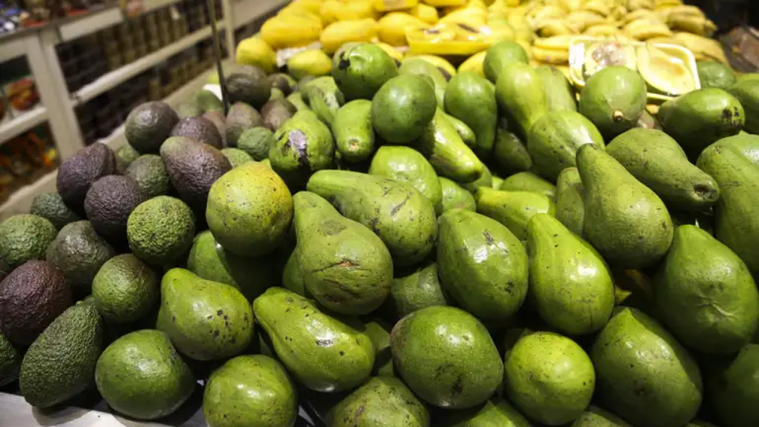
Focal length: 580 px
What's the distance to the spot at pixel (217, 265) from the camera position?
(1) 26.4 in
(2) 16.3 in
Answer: 1
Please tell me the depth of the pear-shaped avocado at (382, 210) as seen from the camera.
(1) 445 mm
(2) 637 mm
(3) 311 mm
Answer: 2
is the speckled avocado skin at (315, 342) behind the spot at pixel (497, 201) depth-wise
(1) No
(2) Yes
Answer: 1
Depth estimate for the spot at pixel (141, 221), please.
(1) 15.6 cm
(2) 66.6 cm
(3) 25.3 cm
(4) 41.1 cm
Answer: 2
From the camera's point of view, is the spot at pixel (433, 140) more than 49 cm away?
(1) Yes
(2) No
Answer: 1
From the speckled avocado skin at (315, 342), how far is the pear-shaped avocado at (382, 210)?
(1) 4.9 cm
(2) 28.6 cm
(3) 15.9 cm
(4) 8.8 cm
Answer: 3
